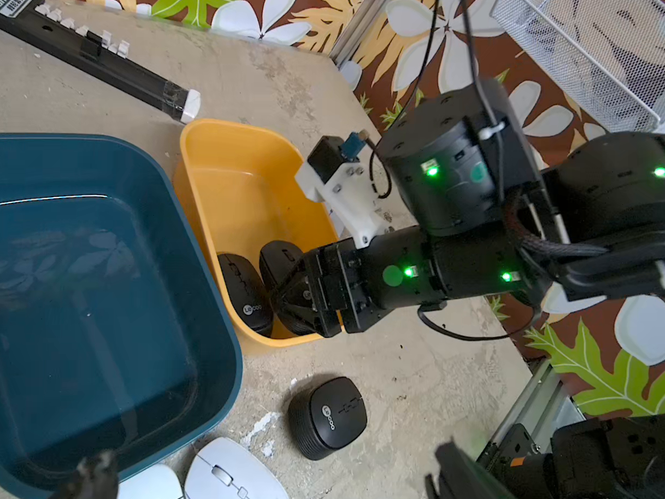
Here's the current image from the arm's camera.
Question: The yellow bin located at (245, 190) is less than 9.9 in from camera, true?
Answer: Nope

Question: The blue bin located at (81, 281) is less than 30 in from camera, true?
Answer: Yep

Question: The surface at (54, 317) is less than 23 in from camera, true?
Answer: Yep

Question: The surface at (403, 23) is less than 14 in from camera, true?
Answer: Nope

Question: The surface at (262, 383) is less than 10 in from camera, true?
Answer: Nope

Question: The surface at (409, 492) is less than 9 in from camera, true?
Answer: Nope

